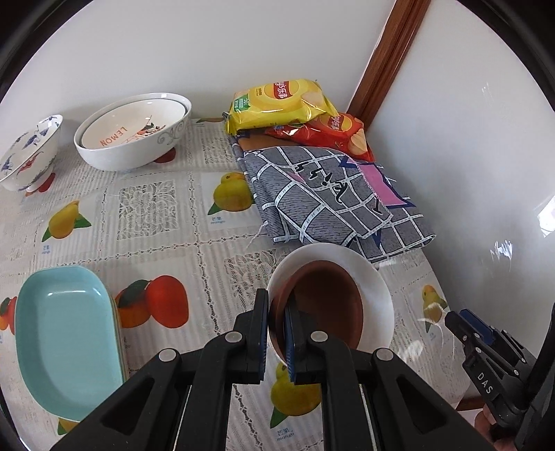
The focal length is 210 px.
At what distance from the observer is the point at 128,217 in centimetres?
21.5

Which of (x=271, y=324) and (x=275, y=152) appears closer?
(x=271, y=324)

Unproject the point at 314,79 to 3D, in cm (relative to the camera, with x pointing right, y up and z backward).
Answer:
(9.5, 38.1, -39.1)

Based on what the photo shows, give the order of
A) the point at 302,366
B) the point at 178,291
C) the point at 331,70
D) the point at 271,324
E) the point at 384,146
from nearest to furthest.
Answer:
the point at 302,366 → the point at 271,324 → the point at 178,291 → the point at 331,70 → the point at 384,146

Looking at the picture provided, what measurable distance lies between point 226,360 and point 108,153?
0.266 meters

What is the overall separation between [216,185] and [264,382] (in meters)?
0.237

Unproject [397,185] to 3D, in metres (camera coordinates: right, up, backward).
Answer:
(0.220, 0.101, -0.327)

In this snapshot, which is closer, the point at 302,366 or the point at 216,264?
the point at 302,366

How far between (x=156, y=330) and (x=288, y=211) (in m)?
0.177

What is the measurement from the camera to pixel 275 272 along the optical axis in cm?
16.3

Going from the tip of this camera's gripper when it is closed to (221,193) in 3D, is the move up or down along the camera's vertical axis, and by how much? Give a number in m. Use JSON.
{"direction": "up", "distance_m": 0.097}

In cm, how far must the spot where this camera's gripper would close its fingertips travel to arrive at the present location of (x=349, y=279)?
5.0

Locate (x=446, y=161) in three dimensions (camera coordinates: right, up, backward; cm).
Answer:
(37.2, 17.3, -32.3)

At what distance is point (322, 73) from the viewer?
38.0 centimetres

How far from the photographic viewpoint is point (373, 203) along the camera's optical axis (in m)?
0.291

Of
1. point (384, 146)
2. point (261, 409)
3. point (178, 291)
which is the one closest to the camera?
point (261, 409)

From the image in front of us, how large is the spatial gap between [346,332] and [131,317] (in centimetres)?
18.8

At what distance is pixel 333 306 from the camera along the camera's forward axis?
0.135 metres

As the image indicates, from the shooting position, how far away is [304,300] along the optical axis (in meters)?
0.133

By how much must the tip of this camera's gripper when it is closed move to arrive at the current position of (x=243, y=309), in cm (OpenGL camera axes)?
(-3.0, -3.1, -6.8)

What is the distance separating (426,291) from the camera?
26.8 cm

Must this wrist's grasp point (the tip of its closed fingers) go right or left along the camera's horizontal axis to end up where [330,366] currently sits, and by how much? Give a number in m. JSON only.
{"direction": "right", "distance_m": 0.019}

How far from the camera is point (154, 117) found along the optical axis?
0.293 m

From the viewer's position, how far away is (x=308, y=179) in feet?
0.885

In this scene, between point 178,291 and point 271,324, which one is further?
point 178,291

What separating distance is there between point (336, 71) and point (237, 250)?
1.596ft

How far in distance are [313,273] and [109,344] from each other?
18.7 cm
